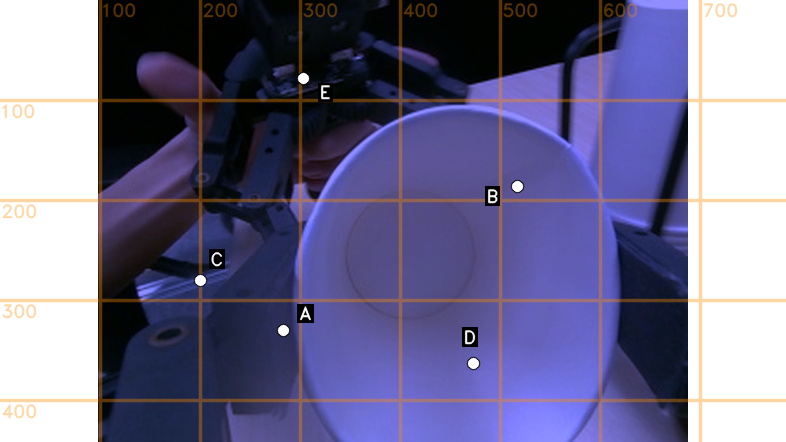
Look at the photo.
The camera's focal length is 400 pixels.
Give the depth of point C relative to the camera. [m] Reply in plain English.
The z-distance from the camera to point C is 1.240 meters.

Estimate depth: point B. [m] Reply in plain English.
Point B has a depth from the camera of 0.096 meters.

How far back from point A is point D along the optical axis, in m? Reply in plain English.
In this image, point D is behind point A by roughly 0.032 meters.

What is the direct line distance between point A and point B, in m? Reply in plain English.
The distance separating point A and point B is roughly 0.062 meters.

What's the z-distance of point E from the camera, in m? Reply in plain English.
Point E appears at a camera distance of 0.190 meters.

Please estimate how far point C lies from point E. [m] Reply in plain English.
A straight line from point C to point E would be 1.202 meters long.

